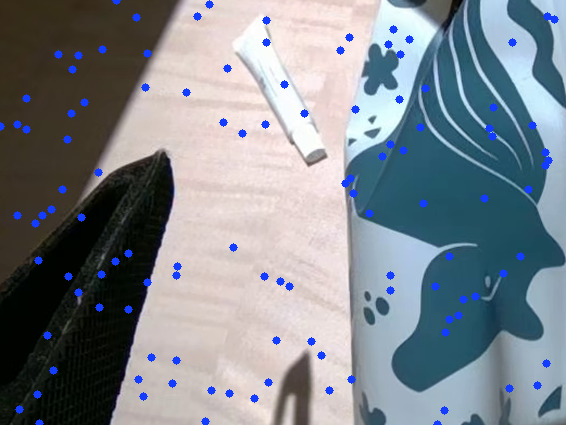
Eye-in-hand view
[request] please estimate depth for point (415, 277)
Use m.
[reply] 0.149 m
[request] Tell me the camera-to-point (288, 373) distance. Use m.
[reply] 0.266 m
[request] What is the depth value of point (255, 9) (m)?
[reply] 0.335 m
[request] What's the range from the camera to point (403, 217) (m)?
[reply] 0.146 m
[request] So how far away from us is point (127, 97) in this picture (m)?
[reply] 0.329 m
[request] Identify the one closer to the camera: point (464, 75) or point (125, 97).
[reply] point (464, 75)
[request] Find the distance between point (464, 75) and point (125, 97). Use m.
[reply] 0.227 m
